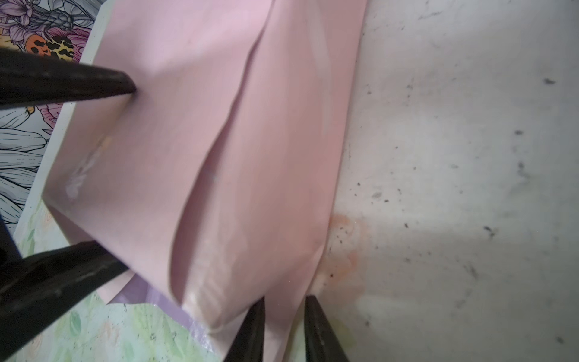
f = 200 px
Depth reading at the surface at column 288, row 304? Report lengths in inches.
4.3
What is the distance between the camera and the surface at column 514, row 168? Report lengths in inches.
3.2
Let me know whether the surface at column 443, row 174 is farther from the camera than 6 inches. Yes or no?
No.
